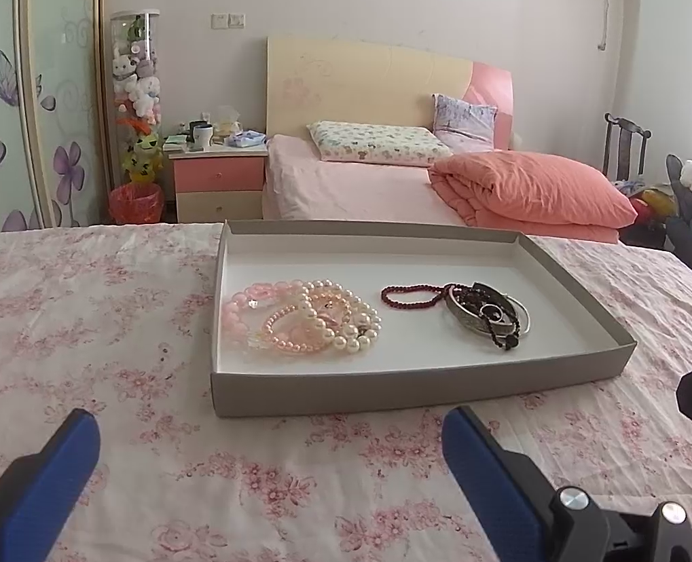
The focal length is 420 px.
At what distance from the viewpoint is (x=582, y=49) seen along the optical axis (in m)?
2.294

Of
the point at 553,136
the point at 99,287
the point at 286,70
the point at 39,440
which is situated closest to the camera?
the point at 39,440

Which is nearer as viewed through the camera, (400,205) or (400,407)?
(400,407)

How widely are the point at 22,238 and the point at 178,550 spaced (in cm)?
41.7

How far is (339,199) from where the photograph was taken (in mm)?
1430

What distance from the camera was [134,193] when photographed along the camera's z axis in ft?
6.051

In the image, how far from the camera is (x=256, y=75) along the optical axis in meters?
1.991

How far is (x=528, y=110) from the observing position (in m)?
2.451

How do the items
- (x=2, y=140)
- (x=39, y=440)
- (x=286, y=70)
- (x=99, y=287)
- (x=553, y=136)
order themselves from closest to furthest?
1. (x=39, y=440)
2. (x=99, y=287)
3. (x=2, y=140)
4. (x=286, y=70)
5. (x=553, y=136)

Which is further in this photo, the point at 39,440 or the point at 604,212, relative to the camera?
the point at 604,212

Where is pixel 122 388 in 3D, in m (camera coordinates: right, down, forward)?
(-0.137, 0.067, 0.226)

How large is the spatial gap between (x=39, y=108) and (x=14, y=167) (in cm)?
27.4

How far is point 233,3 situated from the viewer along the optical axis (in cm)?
176.3

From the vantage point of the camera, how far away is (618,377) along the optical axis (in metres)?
0.298

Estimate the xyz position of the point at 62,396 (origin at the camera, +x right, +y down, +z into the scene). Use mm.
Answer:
(-173, 72, 208)

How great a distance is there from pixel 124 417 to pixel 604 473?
303 millimetres

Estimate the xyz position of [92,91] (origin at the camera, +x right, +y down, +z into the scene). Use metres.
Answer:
(-1.219, -0.977, 1.648)

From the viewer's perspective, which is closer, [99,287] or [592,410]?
[592,410]

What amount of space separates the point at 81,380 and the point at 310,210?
1146 mm

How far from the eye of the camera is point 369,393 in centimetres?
23.0

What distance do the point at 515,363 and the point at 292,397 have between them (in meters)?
0.140

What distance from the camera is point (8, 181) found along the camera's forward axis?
0.991 m

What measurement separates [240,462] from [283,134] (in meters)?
2.130
